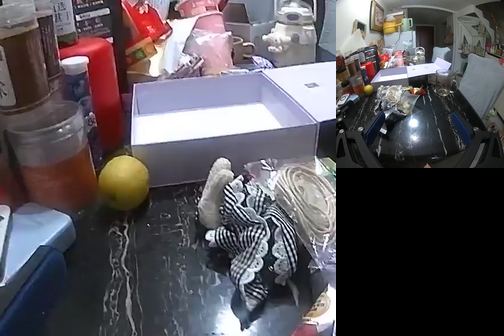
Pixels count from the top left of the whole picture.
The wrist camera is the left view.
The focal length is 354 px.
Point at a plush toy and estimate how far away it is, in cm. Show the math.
Pixel: (217, 189)
Endpoints: (205, 227), (225, 158)
Size in the image = √((225 - 205)² + (227 - 158)²) = 72 px
True size ≈ 6.7 cm
Depth = focal length × true size / size in the image = 354 × 6.7 / 72 = 32.9 cm
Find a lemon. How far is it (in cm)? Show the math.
Pixel: (123, 182)
Endpoints: (122, 153), (125, 211)
Size in the image = √((125 - 122)² + (211 - 153)²) = 58 px
True size ≈ 6.0 cm
Depth = focal length × true size / size in the image = 354 × 6.0 / 58 = 36.6 cm
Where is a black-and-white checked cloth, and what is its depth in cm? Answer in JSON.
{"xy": [256, 241], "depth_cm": 26.0}
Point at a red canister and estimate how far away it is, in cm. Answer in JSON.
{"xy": [97, 91], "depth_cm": 44.0}
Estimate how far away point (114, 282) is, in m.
0.282
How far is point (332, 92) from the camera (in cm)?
47.4
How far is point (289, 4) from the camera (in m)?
0.713
